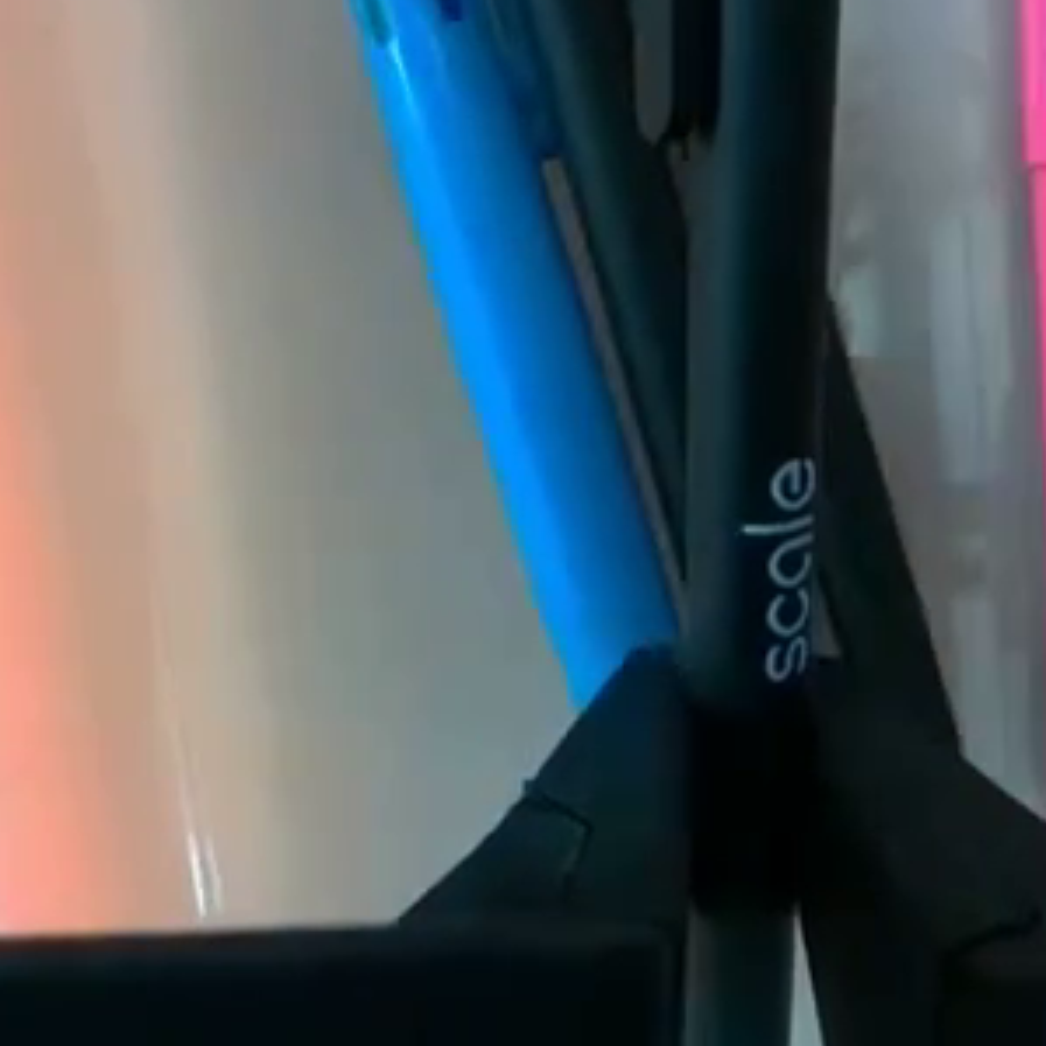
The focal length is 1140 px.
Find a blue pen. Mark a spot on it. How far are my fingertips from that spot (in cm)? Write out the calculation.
Where the fingertips would meet: at (763, 719), depth ~ 11.0 cm
Blue pen: at (453, 103), depth ~ 9.9 cm
Ahead = object depth - fingertip depth = 9.9 - 11.0 = -1.1 cm
Right of the fingertips ~ -2.8 cm
Down from the fingertips ~ -5.6 cm
Total distance = sqrt(ahead**2 + right**2 + down**2) = sqrt((-1.1)**2 + (-2.8)**2 + (-5.6)**2) = 6.4 cm
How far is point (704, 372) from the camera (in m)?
0.081
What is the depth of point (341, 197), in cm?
12.4
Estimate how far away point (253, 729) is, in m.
0.138
